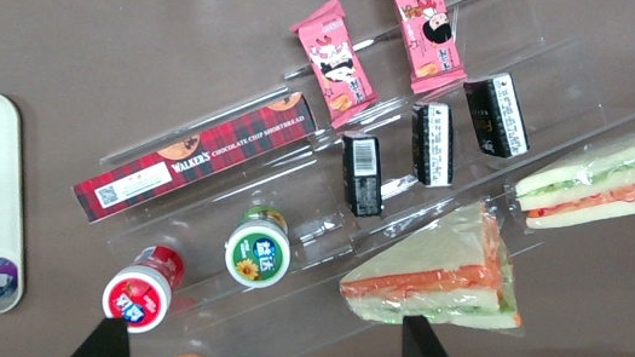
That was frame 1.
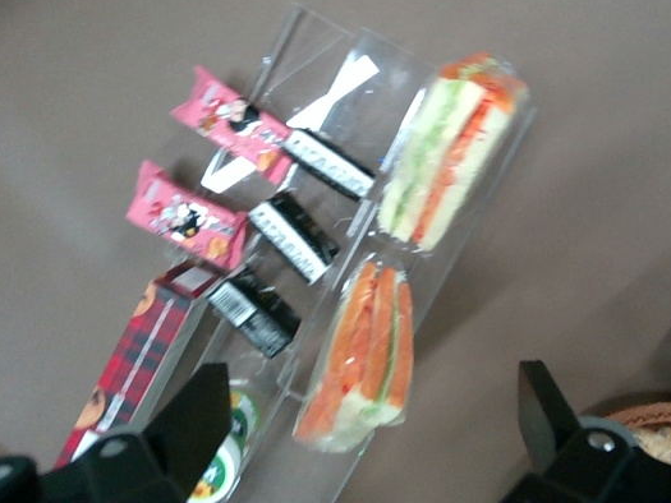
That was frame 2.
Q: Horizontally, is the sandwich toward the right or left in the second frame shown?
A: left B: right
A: B
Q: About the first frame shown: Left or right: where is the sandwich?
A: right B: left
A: A
